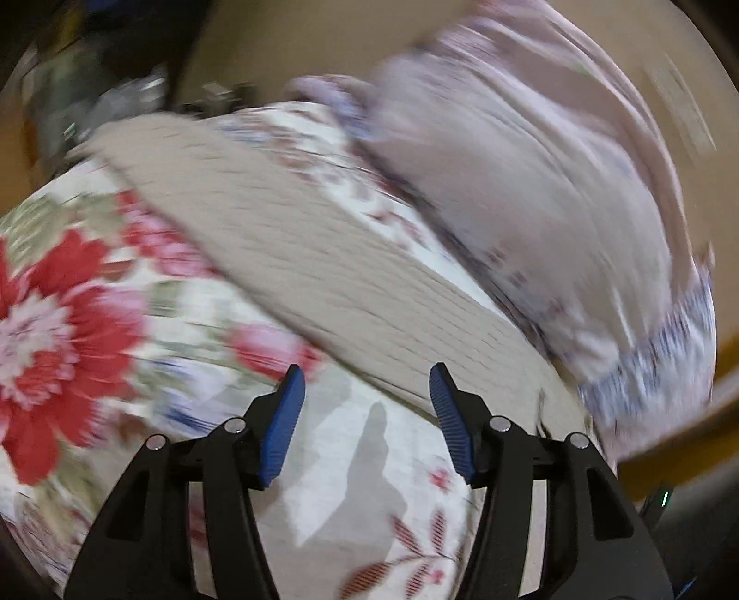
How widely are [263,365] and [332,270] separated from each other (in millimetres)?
77

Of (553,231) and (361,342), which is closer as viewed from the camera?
(361,342)

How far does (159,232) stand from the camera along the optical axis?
111 mm

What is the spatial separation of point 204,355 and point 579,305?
360mm

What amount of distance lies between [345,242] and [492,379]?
16.9 centimetres

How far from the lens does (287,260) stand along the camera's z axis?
156 mm

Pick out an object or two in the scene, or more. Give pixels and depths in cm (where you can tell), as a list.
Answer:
- beige knit garment (322,277): 16.7 cm
- floral bedspread (68,296)

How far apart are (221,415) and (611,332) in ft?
1.431

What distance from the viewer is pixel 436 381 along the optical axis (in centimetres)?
11.0

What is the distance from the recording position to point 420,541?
121 mm

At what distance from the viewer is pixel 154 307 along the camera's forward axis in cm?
9.7

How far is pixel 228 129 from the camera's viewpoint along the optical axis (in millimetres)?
174

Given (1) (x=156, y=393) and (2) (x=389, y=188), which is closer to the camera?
(1) (x=156, y=393)

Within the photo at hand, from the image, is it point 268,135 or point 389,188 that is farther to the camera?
point 389,188

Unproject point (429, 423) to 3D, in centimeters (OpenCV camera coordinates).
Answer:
(3.9, 7.7, 16.6)

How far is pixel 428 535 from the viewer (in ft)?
0.413

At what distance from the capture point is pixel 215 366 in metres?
0.106

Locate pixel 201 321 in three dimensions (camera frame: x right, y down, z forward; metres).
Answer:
(-0.073, 0.008, 0.109)
